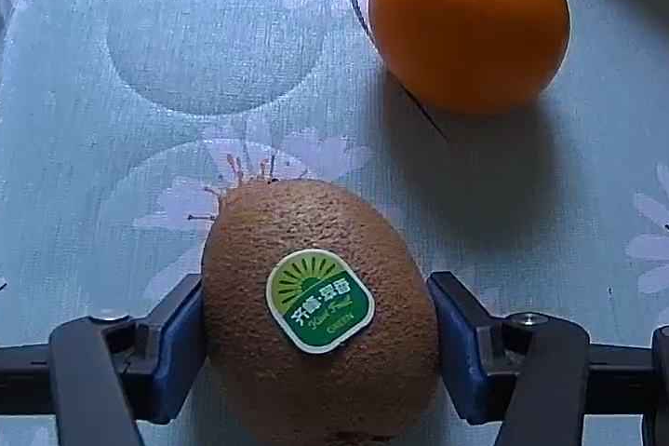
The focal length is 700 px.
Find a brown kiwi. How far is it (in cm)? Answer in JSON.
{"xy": [328, 406], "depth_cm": 11.9}
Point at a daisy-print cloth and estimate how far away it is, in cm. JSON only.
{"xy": [153, 40], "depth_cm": 20.9}
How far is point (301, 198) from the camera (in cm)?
13.9
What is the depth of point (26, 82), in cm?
19.7
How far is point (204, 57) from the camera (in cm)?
20.7
